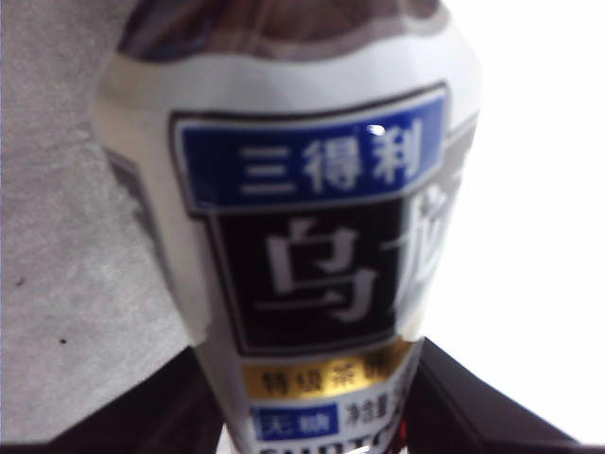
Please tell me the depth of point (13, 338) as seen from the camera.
around 220 mm
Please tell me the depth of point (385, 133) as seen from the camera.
around 54 mm
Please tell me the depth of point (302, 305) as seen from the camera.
around 65 mm
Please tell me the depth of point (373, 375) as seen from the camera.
around 75 mm
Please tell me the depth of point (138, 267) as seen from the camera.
around 276 mm
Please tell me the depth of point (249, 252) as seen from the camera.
around 61 mm
